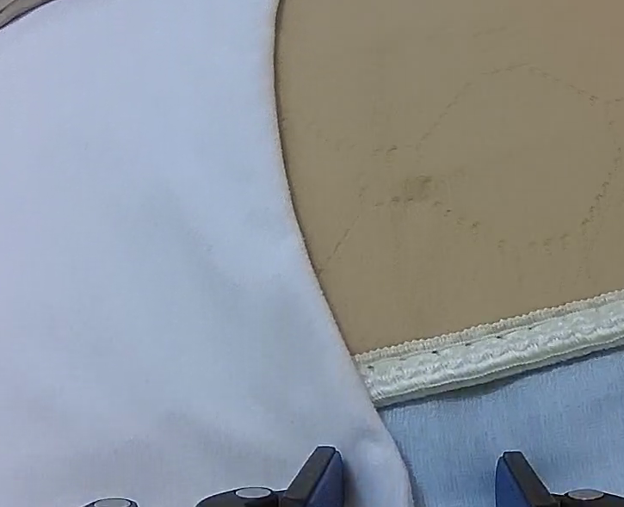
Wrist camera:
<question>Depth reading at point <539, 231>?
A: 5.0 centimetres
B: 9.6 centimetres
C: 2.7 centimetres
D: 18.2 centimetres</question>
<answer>D</answer>
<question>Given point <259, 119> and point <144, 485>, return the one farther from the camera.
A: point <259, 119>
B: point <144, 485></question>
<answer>A</answer>
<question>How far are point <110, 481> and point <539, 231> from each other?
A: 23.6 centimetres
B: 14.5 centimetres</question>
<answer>B</answer>
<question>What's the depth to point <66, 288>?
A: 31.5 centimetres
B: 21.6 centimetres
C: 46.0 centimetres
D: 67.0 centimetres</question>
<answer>B</answer>
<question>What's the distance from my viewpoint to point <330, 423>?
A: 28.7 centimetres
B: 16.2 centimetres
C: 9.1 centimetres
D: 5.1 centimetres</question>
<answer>B</answer>
